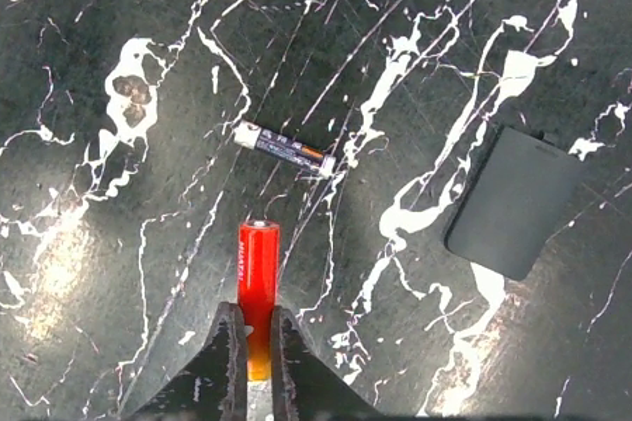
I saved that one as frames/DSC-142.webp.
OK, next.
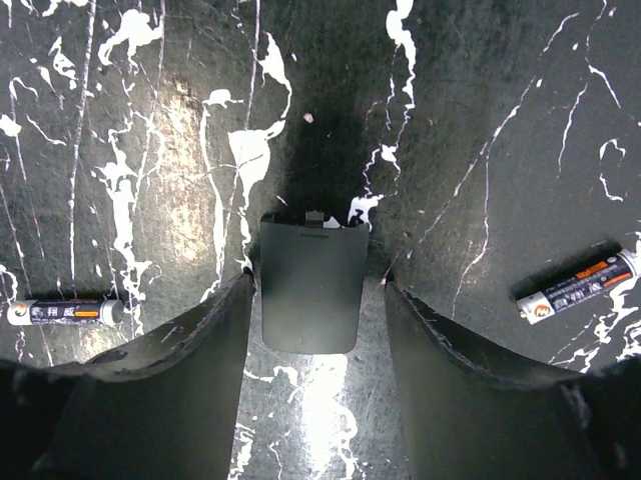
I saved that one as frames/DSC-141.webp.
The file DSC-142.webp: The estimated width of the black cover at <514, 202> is 4 cm.
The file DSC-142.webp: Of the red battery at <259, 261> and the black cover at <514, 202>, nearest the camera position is the red battery.
